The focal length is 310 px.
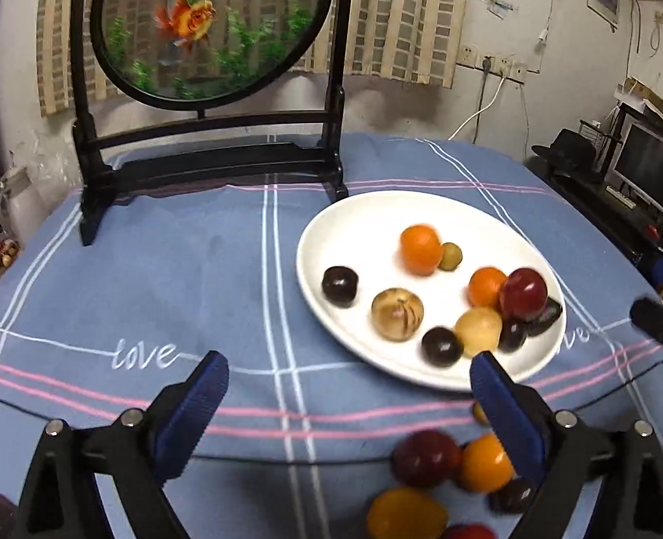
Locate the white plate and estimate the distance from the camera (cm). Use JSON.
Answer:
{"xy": [348, 216], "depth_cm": 32.7}

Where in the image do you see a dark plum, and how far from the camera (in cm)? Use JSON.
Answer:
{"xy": [339, 286], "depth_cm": 24.1}

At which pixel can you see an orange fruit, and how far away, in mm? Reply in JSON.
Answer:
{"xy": [486, 462], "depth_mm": 137}

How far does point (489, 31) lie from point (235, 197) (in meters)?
1.116

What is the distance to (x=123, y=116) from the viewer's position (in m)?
0.814

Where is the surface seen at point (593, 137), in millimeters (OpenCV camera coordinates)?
(1175, -594, 945)

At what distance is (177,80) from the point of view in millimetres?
294

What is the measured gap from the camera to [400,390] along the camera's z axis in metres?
0.205

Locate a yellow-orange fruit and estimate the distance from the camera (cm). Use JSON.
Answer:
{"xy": [405, 516], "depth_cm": 11.6}

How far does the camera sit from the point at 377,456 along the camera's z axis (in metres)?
0.168

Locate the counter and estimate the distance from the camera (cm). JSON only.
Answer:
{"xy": [144, 272], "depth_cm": 27.3}

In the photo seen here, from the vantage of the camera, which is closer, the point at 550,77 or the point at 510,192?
the point at 510,192

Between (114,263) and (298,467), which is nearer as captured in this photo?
(298,467)

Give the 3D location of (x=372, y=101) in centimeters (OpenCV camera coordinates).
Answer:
(13.6, -57.6, 95.7)

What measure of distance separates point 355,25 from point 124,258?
0.868m

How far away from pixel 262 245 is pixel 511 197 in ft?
1.226

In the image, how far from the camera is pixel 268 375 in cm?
21.0

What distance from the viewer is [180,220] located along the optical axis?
341 millimetres

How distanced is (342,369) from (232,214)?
0.766 feet

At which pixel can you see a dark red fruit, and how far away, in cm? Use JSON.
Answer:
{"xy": [427, 457], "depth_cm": 14.1}

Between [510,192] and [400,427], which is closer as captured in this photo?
[400,427]

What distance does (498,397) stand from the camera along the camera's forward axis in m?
0.085

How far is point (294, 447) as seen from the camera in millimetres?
169
